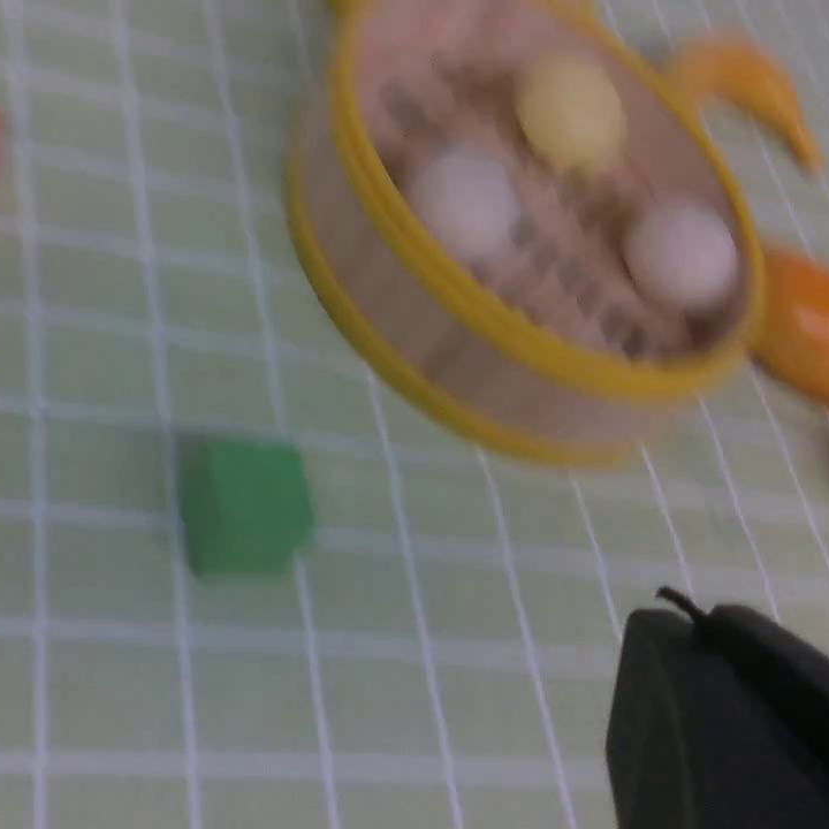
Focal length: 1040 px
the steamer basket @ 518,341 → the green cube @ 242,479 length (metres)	0.131
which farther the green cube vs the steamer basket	steamer basket
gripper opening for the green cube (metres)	0.047
